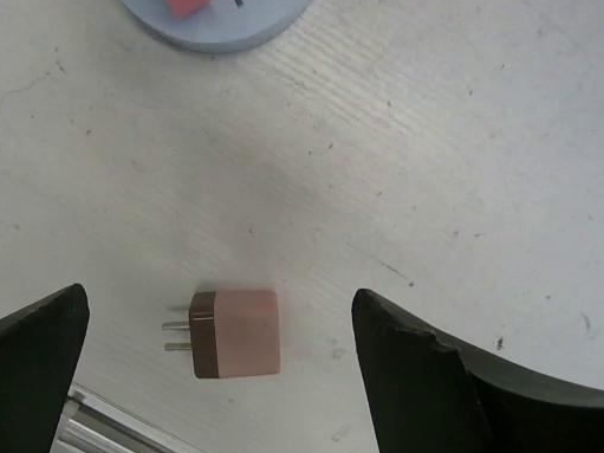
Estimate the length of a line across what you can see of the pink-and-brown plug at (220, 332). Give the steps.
Real size ≈ 4.3 cm
Edges: (219, 293), (222, 378)
Size in the image = √((222 − 219)² + (378 − 293)²) = 85 px
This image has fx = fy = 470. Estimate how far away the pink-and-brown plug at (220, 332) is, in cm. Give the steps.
Depth = focal length × real size / size in the image = 470 × 4.3 / 85 = 23.8 cm
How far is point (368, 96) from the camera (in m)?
0.221
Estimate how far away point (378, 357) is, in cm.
12.4
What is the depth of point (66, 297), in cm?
13.5
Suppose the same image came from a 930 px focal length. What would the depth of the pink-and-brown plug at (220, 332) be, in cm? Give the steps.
Depth = focal length × real size / size in the image = 930 × 4.3 / 85 = 47.0 cm
